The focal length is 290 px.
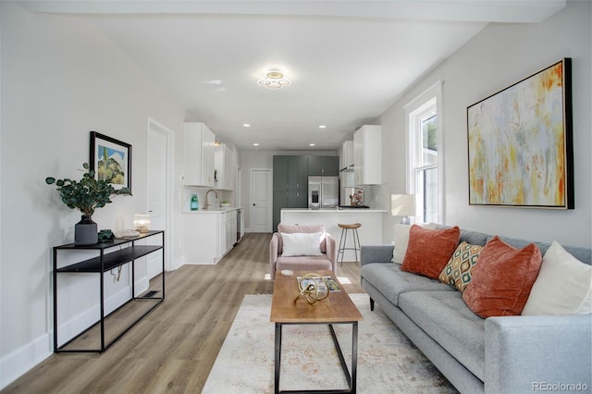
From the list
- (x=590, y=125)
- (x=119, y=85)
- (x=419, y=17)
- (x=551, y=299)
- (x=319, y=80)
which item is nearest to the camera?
(x=551, y=299)

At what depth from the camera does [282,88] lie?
154 inches

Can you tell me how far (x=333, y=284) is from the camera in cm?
227

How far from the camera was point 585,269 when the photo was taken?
4.19 ft

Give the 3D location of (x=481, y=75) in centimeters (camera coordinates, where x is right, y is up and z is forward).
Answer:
(167, 110, 262)

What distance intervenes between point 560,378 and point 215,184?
5.72 meters

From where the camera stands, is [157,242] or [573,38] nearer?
[573,38]

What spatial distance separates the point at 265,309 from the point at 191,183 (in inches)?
109

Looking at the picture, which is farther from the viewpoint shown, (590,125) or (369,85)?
(369,85)

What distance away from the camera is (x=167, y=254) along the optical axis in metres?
4.41

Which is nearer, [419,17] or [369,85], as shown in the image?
[419,17]

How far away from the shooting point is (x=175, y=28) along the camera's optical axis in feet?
8.31

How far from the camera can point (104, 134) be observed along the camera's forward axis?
9.08ft

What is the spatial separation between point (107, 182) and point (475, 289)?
2725 millimetres

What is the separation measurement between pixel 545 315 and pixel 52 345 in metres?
3.04

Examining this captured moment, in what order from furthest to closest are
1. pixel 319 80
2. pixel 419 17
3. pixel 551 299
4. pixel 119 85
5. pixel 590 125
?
pixel 319 80
pixel 119 85
pixel 419 17
pixel 590 125
pixel 551 299

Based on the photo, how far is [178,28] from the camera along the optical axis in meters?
2.53

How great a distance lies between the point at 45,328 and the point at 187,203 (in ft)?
10.1

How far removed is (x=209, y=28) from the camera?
8.30 feet

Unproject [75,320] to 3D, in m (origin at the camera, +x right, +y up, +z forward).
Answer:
(-1.79, -1.00, 2.36)

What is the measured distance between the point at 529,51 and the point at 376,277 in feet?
6.87

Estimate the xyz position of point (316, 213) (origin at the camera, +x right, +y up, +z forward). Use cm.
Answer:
(36, -28, 497)

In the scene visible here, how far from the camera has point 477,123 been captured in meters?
2.61
